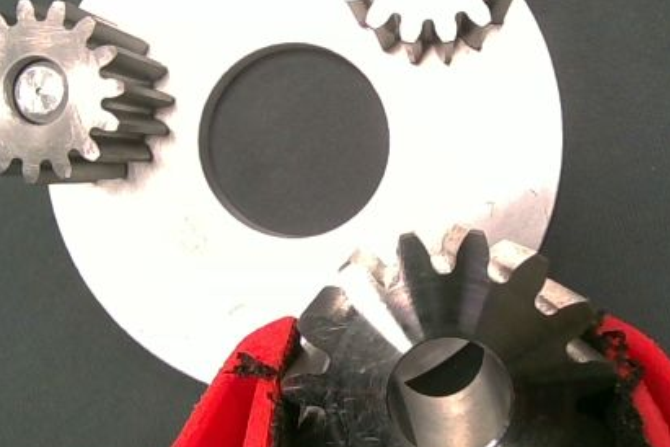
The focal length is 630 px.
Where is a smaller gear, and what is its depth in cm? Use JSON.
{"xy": [64, 100], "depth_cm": 14.5}
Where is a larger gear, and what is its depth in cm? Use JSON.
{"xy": [398, 325], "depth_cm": 7.7}
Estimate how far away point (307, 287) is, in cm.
16.8
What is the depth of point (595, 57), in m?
0.170
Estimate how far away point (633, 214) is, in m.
0.169
